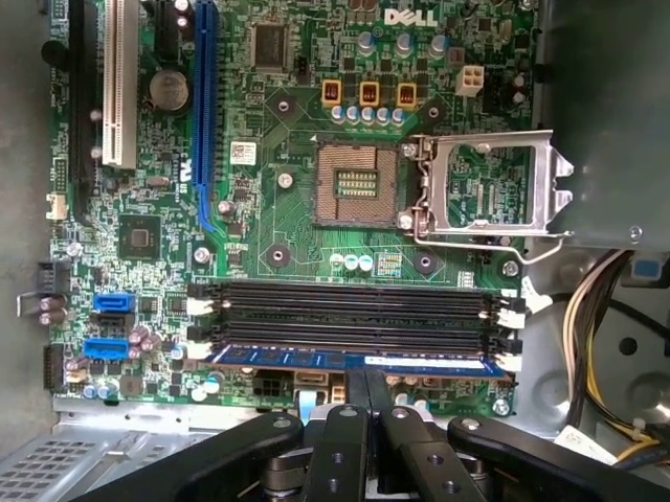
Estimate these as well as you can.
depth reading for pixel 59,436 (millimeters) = 217
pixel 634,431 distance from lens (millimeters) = 196
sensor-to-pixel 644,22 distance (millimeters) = 144
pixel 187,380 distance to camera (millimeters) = 217
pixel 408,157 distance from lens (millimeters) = 207
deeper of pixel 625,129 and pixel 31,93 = pixel 31,93
